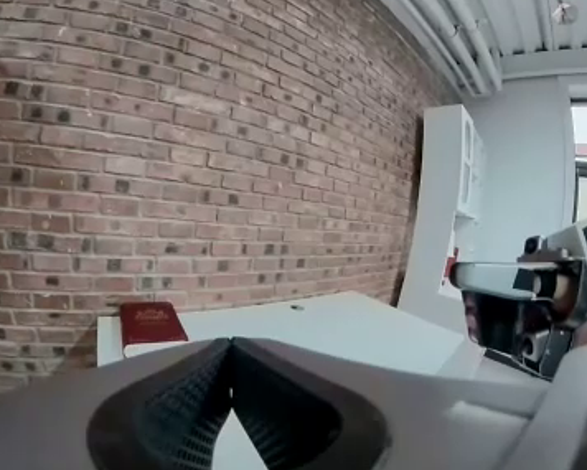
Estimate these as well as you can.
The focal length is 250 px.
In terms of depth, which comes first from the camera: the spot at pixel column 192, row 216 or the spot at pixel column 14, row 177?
Between the spot at pixel column 14, row 177 and the spot at pixel column 192, row 216, the nearer to the camera turns out to be the spot at pixel column 14, row 177.
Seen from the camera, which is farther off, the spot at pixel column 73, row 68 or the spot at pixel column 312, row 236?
In terms of distance to the camera, between the spot at pixel column 73, row 68 and the spot at pixel column 312, row 236 the larger belongs to the spot at pixel column 312, row 236.
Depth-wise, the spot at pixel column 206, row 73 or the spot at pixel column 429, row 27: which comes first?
Comparing the spot at pixel column 206, row 73 and the spot at pixel column 429, row 27, the smaller distance from the camera belongs to the spot at pixel column 206, row 73.
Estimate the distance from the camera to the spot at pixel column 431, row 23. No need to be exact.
The depth of the spot at pixel column 431, row 23 is 147 cm.
